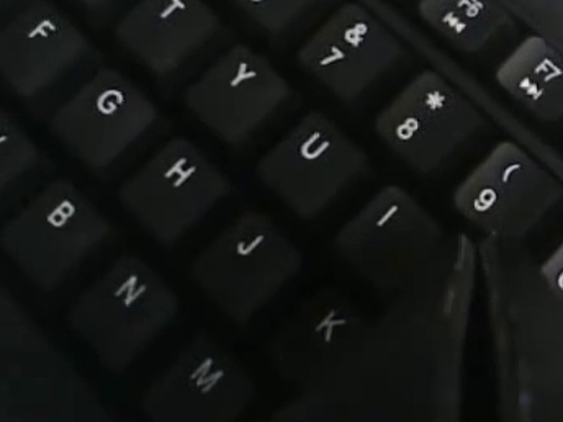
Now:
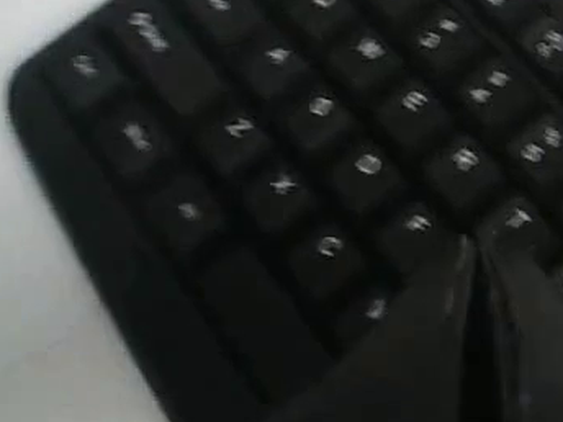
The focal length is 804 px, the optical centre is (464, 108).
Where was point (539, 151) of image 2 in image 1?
out of view
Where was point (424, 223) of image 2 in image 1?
[58, 29]
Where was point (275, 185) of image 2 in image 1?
out of view
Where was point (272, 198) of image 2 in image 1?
out of view
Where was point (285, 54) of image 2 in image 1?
out of view
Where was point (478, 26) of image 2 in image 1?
out of view
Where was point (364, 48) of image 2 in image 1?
out of view
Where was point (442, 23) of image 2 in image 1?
out of view
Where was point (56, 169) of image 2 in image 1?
out of view
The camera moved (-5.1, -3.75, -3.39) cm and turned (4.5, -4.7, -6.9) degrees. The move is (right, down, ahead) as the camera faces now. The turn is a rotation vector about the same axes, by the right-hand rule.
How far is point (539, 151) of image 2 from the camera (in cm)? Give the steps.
Same point in image 1: out of view, so can't triangulate
Depth ≈ 19.3 cm
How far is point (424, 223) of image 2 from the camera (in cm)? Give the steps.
Same point in image 1: (58, 29)
Lens distortion: small
With the camera's turn undone = (58, 29) rotated by (-4.5, 4.7, 6.9) degrees = (148, 52)
Disparity in x = 148 - 424 = -276 px
Pixels from centre = 148 - 464 = -316 px
Depth = (focal length · move right - pixels from centre · move ahead) / disparity = (804 · (-5.1) - (-316) · (-3.39)) / (-276) = (-4100.4 - 1071.24) / (-276) = -5171.64 / (-276) = 18.7 cm
